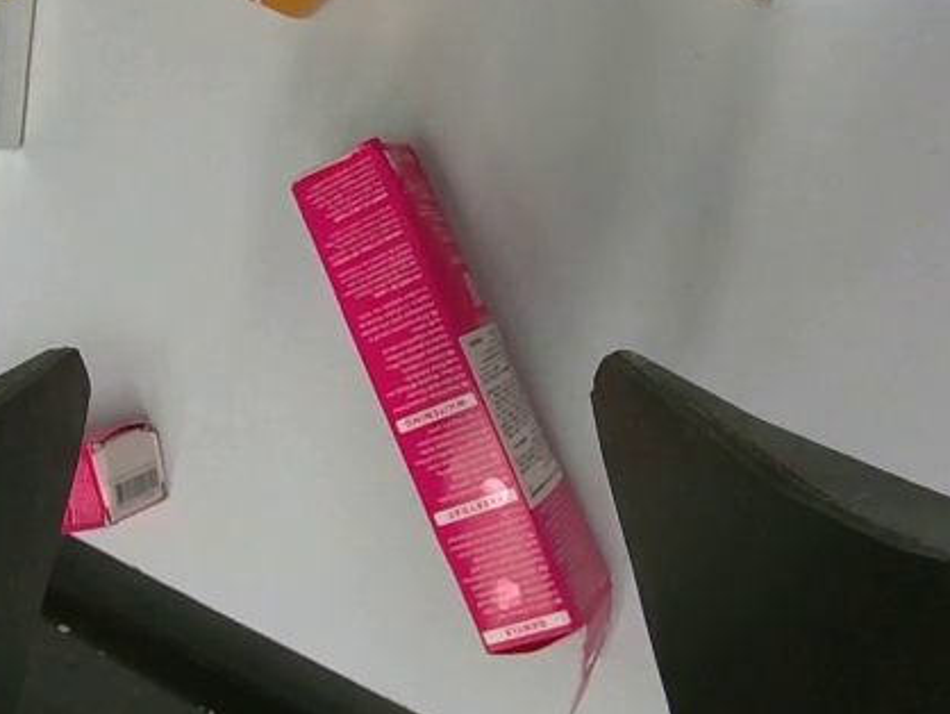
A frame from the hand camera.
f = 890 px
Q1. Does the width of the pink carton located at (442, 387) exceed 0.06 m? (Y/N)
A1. N

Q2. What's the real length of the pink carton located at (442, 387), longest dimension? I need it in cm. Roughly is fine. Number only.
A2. 19

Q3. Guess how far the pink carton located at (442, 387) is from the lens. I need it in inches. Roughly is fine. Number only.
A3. 10

